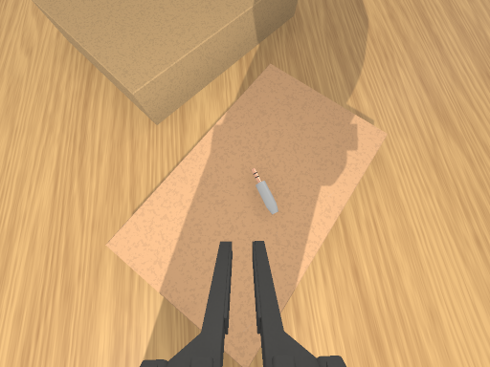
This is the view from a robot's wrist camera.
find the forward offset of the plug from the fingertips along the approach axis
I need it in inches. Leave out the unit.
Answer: 1.9
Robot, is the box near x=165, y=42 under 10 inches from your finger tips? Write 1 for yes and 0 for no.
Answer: 1
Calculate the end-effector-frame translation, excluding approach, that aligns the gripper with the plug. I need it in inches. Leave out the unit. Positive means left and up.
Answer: (-0.7, 0.4)
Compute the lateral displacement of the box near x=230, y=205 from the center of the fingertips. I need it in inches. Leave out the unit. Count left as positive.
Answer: 0.4
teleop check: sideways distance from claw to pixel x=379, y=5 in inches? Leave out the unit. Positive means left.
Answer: -7.6
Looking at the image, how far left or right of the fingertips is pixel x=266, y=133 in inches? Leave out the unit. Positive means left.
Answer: -0.9
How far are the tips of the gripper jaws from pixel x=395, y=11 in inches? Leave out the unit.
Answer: 14.6
